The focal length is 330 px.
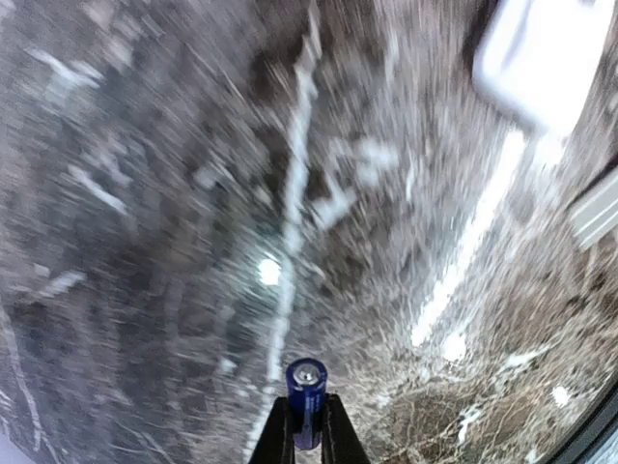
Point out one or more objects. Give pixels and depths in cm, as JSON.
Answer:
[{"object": "held battery", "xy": [307, 384], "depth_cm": 7.8}]

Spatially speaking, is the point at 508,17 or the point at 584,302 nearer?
the point at 508,17

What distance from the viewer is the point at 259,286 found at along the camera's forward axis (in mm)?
148

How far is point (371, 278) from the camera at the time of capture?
0.138 meters

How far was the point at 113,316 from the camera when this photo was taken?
0.169 meters

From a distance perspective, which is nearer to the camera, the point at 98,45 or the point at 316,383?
the point at 316,383

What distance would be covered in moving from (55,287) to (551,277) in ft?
0.930

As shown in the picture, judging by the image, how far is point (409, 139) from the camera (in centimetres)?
12.3

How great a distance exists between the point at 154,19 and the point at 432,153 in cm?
14.3

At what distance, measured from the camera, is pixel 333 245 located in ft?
0.452

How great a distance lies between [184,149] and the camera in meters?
0.139

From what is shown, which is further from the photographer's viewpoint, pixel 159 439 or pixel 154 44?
pixel 159 439

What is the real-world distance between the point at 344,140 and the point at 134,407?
0.693 ft

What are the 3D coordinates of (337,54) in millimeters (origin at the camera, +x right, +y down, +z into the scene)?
(15, -72, 120)

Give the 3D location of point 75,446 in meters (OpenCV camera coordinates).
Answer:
(-0.219, 0.206, 0.223)

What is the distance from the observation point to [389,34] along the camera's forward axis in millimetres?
114

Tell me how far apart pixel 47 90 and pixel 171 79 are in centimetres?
9.4

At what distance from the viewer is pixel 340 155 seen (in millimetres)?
129
